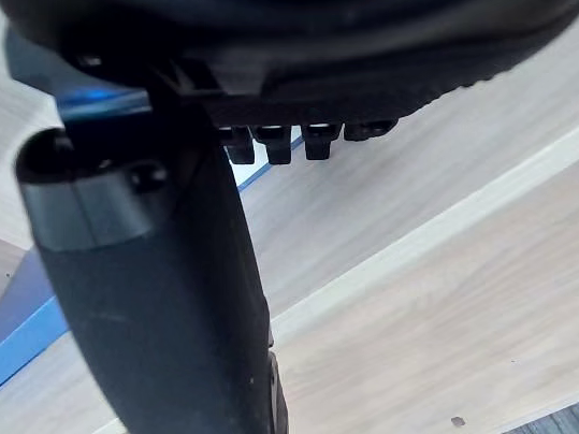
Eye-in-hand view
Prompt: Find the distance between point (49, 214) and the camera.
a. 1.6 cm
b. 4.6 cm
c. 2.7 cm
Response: b. 4.6 cm

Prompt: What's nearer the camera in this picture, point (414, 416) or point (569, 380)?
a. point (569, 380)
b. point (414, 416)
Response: a. point (569, 380)

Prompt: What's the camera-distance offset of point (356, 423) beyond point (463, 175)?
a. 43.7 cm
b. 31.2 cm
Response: b. 31.2 cm

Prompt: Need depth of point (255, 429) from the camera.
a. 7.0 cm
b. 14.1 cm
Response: a. 7.0 cm

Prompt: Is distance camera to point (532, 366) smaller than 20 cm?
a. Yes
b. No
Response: b. No

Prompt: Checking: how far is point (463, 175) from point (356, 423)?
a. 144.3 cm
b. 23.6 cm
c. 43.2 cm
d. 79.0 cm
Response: c. 43.2 cm

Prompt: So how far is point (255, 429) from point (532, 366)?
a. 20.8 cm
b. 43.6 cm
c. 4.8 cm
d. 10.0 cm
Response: b. 43.6 cm

